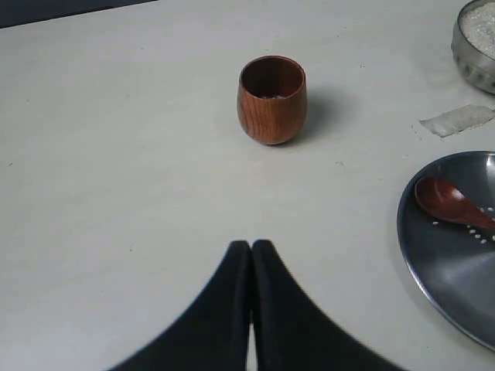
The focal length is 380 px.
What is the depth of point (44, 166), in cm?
41.9
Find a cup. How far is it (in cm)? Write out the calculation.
Pixel: (272, 100)
Opposite edges: (271, 56), (271, 144)
Apparent size = 144 − 56 = 88 px
True size ≈ 9.1 cm
Distance = focal length × true size ÷ apparent size = 380 × 9.1 ÷ 88 = 39.3 cm
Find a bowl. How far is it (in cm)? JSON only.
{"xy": [475, 65], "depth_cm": 43.8}
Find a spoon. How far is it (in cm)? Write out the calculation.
Pixel: (438, 197)
Opposite edges: (446, 220), (462, 194)
Apparent size = √((462 − 446)² + (220 − 194)²) = 31 px
True size ≈ 3.0 cm
Distance = focal length × true size ÷ apparent size = 380 × 3.0 ÷ 31 = 36.8 cm
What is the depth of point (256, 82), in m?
0.411
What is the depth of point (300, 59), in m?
0.508
